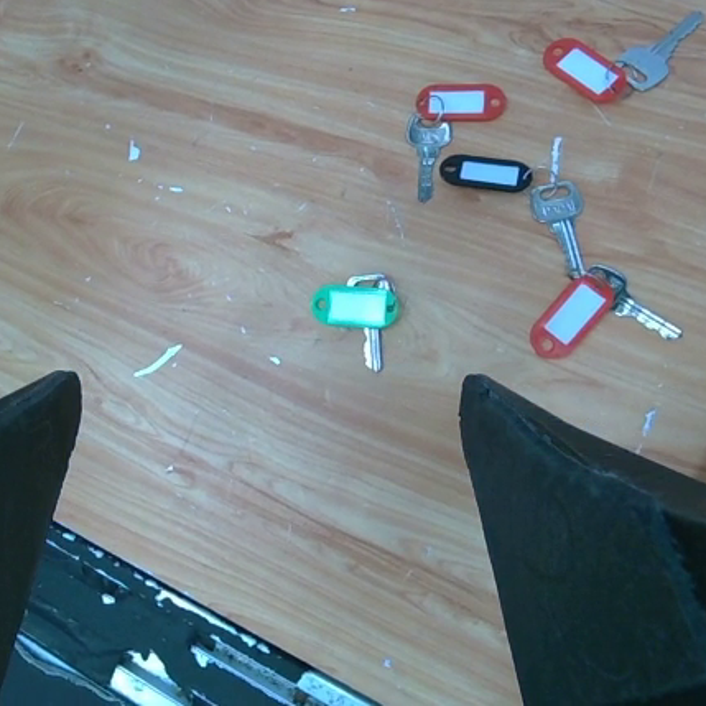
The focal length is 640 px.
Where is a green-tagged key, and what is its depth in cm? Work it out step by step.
Position in the image: (341, 306)
Endpoints: (311, 304), (397, 309)
Size in pixels = √((397 − 311)² + (309 − 304)²) = 86 px
True size ≈ 4.8 cm
Distance = focal length × true size / size in pixels = 640 × 4.8 / 86 = 35.7 cm
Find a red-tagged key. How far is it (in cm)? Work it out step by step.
Position in the image: (589, 73)
Endpoints: (548, 46), (621, 94)
Size in pixels = √((621 − 548)² + (94 − 46)²) = 87 px
True size ≈ 4.8 cm
Distance = focal length × true size / size in pixels = 640 × 4.8 / 87 = 35.3 cm
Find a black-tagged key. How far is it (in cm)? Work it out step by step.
Position in the image: (461, 170)
Endpoints: (440, 168), (531, 179)
Size in pixels = √((531 − 440)² + (179 − 168)²) = 92 px
True size ≈ 4.9 cm
Distance = focal length × true size / size in pixels = 640 × 4.9 / 92 = 34.1 cm
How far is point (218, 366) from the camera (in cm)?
36.9
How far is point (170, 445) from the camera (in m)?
0.367
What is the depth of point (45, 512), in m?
0.131
